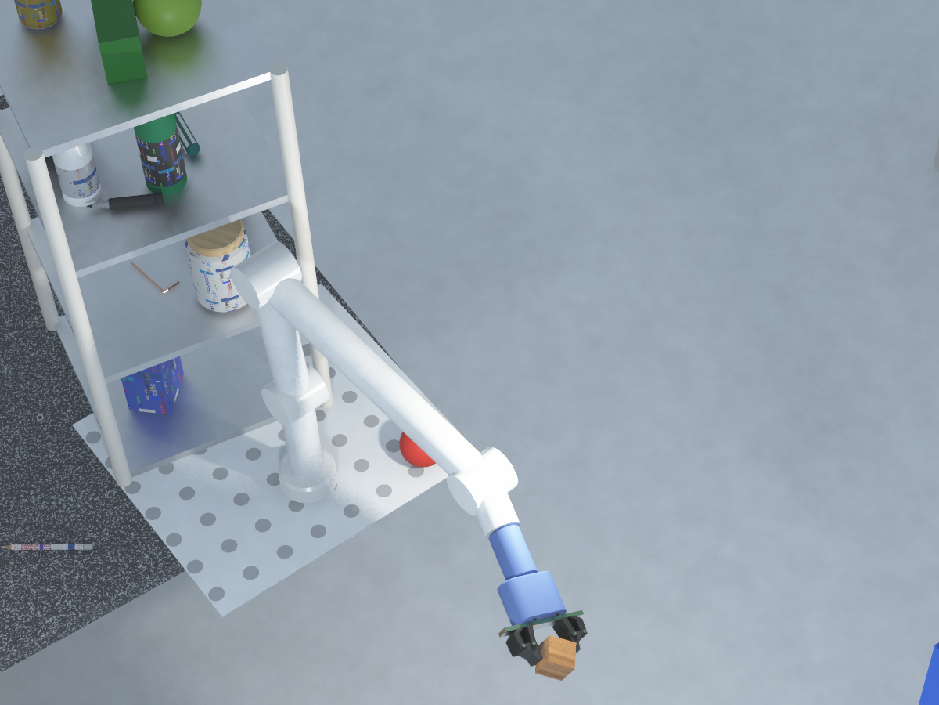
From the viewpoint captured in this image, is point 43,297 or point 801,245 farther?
point 801,245

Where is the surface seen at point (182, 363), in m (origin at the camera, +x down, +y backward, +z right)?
(0.015, -3.058, -0.415)

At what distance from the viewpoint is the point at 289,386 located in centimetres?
273.6

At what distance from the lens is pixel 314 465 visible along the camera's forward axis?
287.5 cm

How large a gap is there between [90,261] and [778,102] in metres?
2.027

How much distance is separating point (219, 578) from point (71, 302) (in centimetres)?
45.1

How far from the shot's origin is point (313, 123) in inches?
168.54

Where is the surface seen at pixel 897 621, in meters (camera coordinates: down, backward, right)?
(0.447, -3.511, 0.710)

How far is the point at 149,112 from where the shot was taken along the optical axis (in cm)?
247.3

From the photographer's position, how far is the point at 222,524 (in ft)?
9.498

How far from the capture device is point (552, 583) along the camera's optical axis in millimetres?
2582

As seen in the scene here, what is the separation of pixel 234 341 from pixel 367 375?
52.3 cm

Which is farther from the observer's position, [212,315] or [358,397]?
[358,397]

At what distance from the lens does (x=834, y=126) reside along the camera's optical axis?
422.8cm

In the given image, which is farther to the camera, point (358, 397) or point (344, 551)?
point (344, 551)

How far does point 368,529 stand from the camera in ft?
12.009

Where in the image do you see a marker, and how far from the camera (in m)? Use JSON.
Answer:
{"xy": [130, 201], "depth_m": 2.660}

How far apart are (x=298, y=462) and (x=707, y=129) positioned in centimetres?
165.4
